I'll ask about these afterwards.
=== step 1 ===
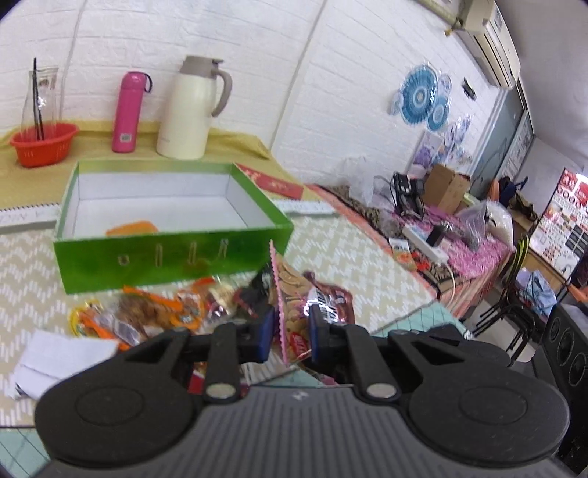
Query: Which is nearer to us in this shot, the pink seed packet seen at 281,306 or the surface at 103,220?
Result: That would be the pink seed packet seen at 281,306.
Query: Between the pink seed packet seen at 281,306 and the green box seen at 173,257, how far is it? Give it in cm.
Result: About 17.2 cm apart.
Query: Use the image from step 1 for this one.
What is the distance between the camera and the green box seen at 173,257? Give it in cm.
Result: Approximately 26.0 cm.
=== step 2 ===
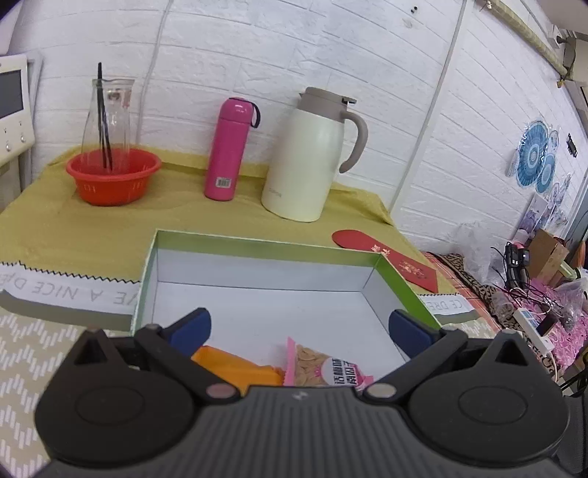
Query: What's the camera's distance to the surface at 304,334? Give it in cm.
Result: The surface at 304,334 sits about 28.6 cm away.
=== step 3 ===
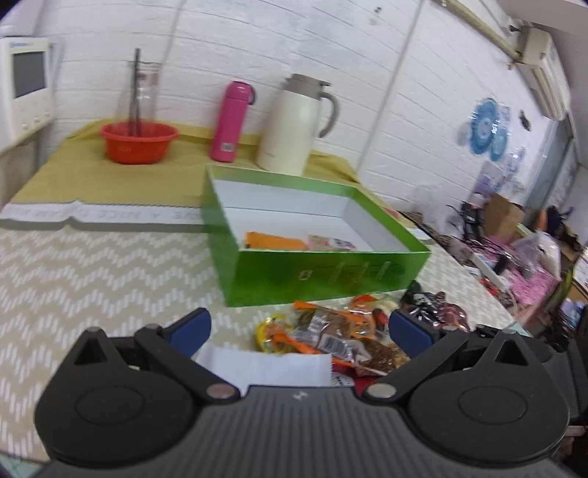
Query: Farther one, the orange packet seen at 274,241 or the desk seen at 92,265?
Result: the orange packet
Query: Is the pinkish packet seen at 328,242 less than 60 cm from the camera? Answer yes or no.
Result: yes
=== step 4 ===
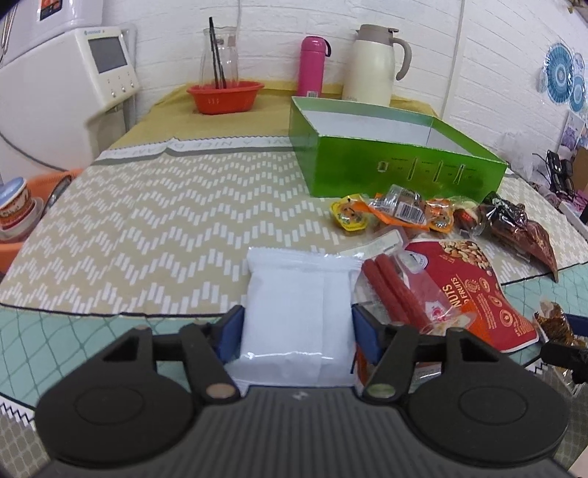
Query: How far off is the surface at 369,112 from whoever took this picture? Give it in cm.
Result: I'd say 42.6 cm.
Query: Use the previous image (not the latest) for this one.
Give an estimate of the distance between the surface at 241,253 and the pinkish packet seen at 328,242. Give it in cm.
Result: It's about 16.6 cm.
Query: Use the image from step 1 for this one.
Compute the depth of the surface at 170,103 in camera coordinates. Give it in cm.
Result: About 53.2 cm from the camera.
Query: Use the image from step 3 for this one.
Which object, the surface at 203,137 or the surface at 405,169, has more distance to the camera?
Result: The surface at 405,169 is deeper.
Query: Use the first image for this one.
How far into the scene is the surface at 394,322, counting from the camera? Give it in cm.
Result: That's 35.8 cm.
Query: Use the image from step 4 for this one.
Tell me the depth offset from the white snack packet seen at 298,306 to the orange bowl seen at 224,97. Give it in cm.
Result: Around 36.6 cm deeper.
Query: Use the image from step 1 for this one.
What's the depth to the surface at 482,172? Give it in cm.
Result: The depth is 205.2 cm.
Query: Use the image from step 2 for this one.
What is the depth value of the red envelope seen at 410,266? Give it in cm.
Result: 51.3 cm or so.
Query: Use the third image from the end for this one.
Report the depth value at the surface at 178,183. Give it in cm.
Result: About 50.6 cm.
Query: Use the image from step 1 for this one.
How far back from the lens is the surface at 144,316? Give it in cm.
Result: Depth: 19.6 cm.
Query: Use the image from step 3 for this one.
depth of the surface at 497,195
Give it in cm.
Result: Depth: 132.2 cm.
